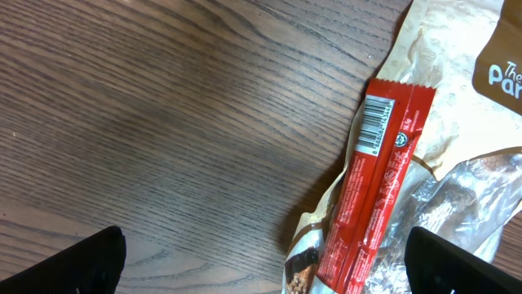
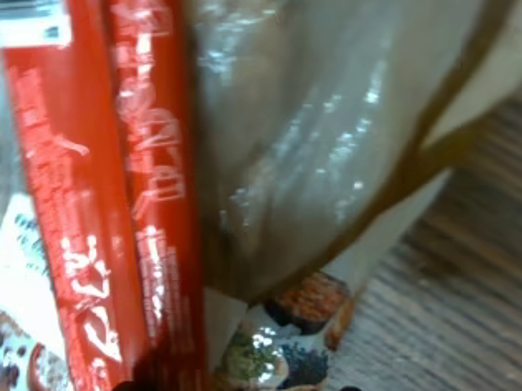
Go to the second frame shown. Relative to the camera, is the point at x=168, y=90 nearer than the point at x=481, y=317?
yep

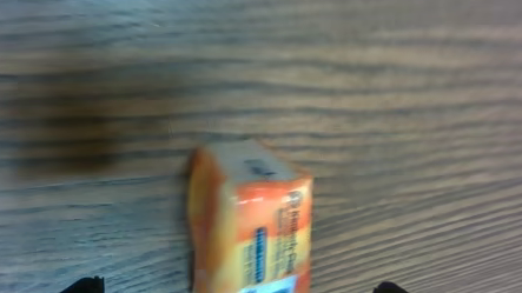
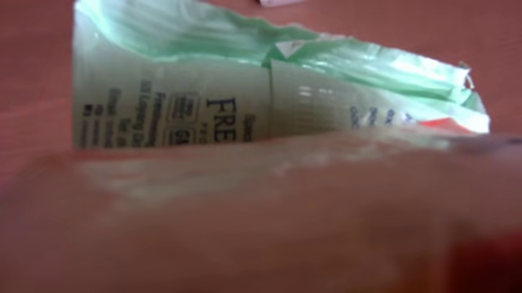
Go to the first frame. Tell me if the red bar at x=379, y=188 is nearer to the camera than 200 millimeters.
yep

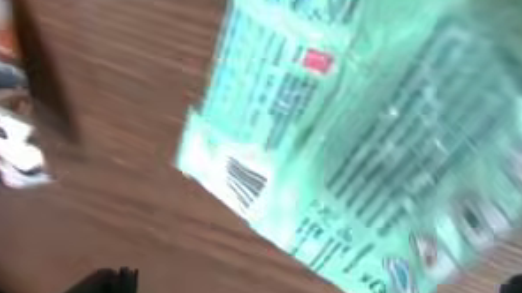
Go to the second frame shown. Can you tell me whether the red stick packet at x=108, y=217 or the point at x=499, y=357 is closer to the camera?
the red stick packet at x=108, y=217

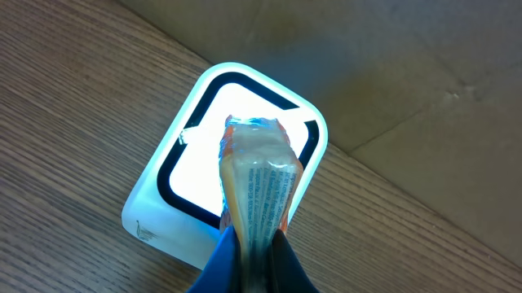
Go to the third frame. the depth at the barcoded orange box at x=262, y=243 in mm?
90 millimeters

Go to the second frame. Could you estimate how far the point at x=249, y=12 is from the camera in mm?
83 millimeters

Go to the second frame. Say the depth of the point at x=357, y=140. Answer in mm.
89 millimeters

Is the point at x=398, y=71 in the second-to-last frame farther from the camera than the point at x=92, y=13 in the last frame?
nope

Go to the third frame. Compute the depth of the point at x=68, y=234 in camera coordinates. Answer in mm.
125 millimeters

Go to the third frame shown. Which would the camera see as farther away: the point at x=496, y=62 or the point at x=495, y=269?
the point at x=495, y=269

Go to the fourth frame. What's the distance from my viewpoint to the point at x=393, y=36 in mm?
420 millimeters

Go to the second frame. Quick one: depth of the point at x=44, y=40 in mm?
81 millimeters

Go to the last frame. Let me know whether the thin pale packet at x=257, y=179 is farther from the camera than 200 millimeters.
nope

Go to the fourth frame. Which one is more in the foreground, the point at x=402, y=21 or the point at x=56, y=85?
the point at x=56, y=85

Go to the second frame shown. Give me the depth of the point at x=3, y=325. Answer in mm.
116 millimeters

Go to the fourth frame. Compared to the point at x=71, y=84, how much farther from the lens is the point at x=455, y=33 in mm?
99 millimeters

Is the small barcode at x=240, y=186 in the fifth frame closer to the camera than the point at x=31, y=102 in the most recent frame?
yep

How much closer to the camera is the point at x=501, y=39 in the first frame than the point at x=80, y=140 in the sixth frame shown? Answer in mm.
59 millimeters

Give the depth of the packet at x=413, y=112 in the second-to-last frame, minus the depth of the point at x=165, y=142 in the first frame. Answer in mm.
-59 millimeters

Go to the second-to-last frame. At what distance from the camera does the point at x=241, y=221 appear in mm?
201 millimeters

